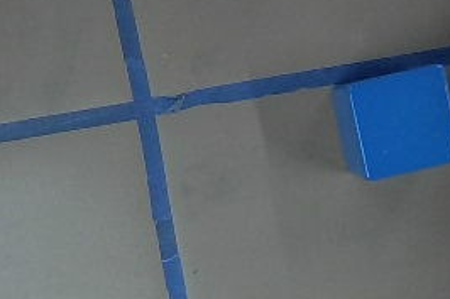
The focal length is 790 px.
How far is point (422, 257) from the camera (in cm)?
45.0
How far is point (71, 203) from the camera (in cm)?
43.4
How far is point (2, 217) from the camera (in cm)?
43.2
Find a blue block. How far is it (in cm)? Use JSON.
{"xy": [398, 125], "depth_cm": 38.9}
